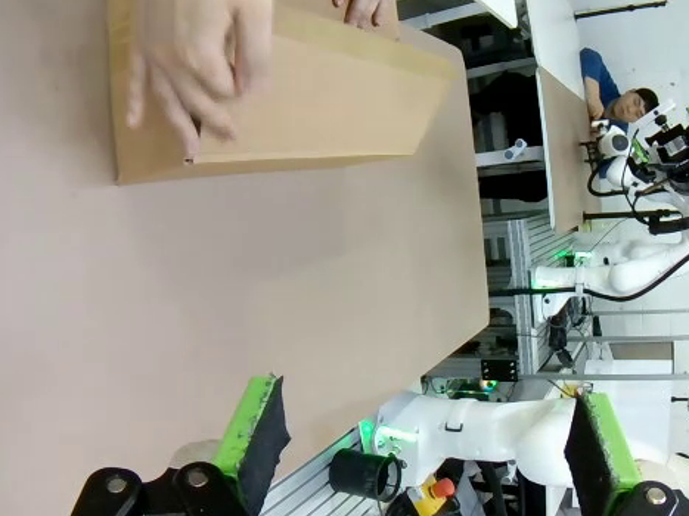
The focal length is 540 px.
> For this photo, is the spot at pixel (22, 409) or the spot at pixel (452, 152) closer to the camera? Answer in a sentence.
Of the two, the spot at pixel (22, 409) and the spot at pixel (452, 152), the one nearest the camera is the spot at pixel (22, 409).
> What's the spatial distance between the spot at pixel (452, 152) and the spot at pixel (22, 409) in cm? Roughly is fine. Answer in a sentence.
The Euclidean distance from the spot at pixel (452, 152) to the spot at pixel (22, 409) measures 85 cm.
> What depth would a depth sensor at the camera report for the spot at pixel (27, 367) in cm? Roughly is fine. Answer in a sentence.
The image puts the spot at pixel (27, 367) at a depth of 36 cm.
